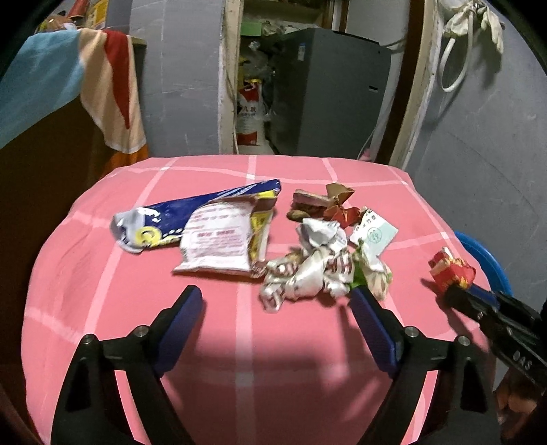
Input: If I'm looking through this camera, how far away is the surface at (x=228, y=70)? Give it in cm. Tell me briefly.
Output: The surface at (x=228, y=70) sits 43.8 centimeters from the camera.
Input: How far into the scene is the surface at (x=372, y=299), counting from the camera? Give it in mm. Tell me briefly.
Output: The distance from the camera to the surface at (x=372, y=299) is 94 millimeters.
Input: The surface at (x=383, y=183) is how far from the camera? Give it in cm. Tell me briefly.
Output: The depth of the surface at (x=383, y=183) is 25.1 centimeters.
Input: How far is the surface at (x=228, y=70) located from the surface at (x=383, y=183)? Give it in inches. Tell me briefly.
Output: The Euclidean distance from the surface at (x=228, y=70) to the surface at (x=383, y=183) measures 19.6 inches.
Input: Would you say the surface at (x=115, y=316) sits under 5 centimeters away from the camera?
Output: no
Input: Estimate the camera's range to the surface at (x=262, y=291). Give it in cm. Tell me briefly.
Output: The surface at (x=262, y=291) appears at a camera distance of 12.5 centimeters.
